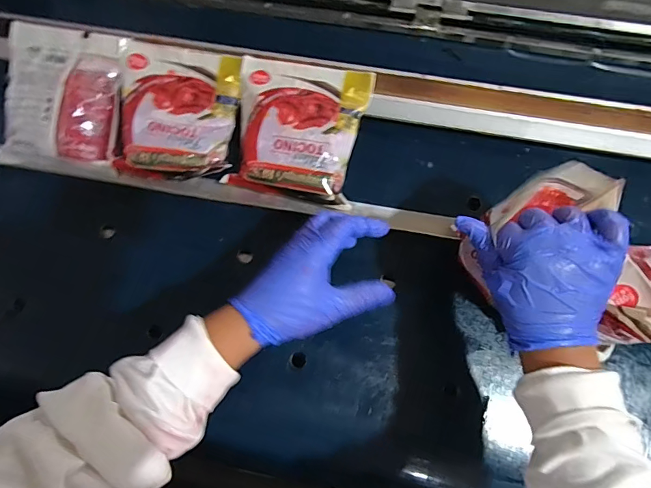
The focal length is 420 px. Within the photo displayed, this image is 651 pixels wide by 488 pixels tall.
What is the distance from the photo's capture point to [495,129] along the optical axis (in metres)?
0.49

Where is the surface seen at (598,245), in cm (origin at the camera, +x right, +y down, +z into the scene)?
(19.3, 0.2, 30.8)

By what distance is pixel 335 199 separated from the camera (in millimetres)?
477

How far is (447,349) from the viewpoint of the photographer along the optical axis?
0.47m

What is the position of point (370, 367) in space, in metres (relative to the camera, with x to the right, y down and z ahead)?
(0.049, 0.136, 0.458)

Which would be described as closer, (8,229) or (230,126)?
(230,126)

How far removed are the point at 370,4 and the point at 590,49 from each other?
0.27 m

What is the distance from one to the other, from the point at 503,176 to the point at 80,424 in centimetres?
47.5

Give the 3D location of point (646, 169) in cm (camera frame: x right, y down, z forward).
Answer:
(36.2, -8.3, 49.8)

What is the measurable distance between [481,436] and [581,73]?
43.9 centimetres

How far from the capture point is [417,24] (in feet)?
1.74

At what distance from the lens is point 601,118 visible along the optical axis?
1.573ft

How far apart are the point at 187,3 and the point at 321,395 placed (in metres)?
0.51

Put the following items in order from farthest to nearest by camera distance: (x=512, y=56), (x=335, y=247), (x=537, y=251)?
(x=512, y=56), (x=335, y=247), (x=537, y=251)

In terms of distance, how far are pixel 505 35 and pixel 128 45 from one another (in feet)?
1.47

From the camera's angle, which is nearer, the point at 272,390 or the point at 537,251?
the point at 537,251

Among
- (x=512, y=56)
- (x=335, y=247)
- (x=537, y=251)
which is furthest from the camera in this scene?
(x=512, y=56)

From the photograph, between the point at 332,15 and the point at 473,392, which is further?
the point at 332,15

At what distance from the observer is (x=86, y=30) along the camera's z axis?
50.6 centimetres

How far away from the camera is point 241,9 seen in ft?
1.77

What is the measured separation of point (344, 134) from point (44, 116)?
340mm

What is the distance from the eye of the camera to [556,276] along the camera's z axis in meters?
0.31

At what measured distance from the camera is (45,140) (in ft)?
1.57
